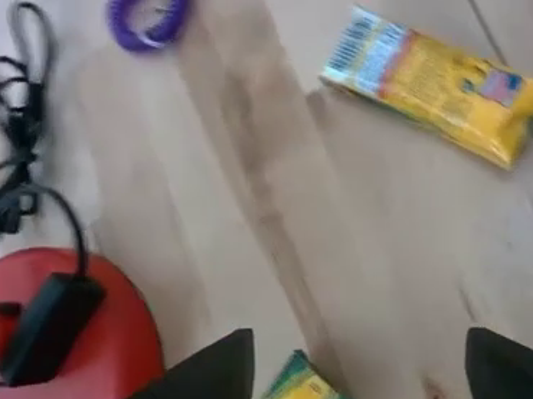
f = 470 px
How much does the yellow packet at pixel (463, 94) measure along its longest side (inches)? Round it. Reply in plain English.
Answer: Somewhere around 3 inches.
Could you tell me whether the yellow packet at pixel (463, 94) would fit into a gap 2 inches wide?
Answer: Yes
